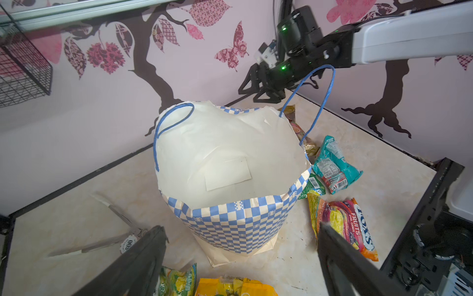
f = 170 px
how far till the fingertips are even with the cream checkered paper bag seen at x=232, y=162 38.0 cm
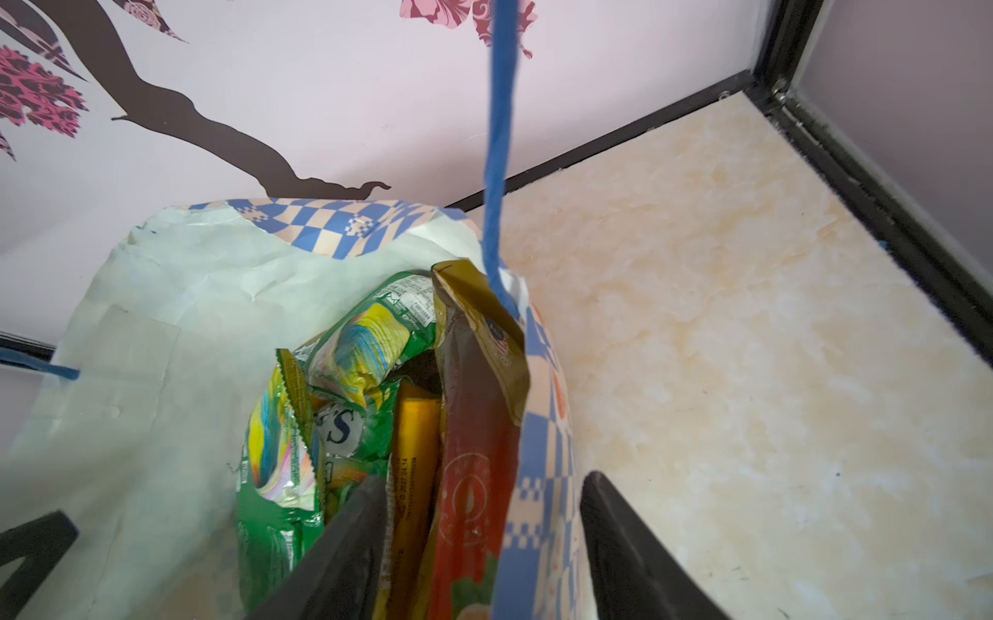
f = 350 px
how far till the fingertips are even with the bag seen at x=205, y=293 15.0 cm
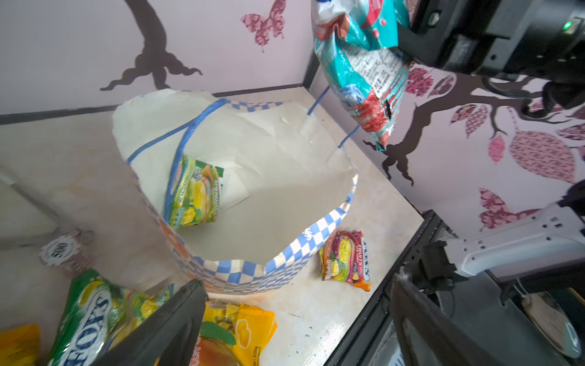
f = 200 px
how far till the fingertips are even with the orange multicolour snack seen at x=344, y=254 28.2 cm
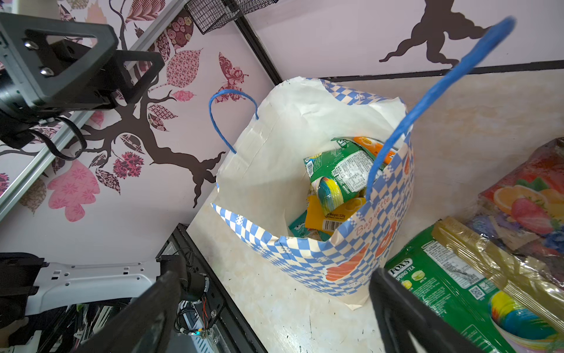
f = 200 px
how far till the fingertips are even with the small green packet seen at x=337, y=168 27.4 cm
